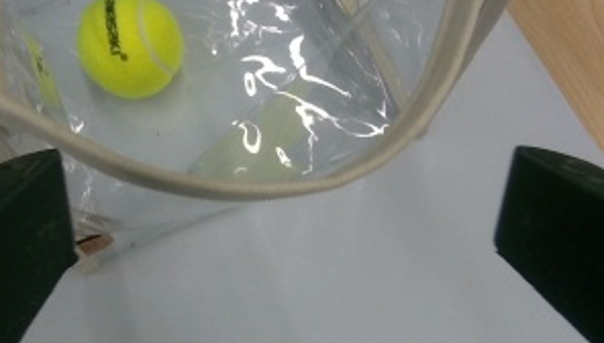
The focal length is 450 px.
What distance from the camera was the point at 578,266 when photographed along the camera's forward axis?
8.0 centimetres

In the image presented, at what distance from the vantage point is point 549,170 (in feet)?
0.276

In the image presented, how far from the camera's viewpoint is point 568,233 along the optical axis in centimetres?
8.1

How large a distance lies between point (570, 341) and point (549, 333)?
13 mm

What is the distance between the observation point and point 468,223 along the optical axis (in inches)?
12.42

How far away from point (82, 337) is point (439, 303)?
0.770 feet

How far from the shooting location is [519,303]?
1.010 feet

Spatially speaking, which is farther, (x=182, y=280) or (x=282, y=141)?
(x=282, y=141)

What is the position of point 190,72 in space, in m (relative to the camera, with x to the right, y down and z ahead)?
(-0.082, -0.072, 0.317)

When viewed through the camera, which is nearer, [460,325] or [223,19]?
[460,325]

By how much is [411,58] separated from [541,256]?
0.267 meters

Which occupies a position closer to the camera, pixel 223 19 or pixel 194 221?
pixel 194 221

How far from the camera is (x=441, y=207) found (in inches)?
12.43

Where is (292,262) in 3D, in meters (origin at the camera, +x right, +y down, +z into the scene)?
(-0.007, 0.061, 0.298)

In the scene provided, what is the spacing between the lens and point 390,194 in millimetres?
314

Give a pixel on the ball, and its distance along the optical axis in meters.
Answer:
[129, 43], 0.262 meters

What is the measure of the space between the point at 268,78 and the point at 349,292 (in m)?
0.159

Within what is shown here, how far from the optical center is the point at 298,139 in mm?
314
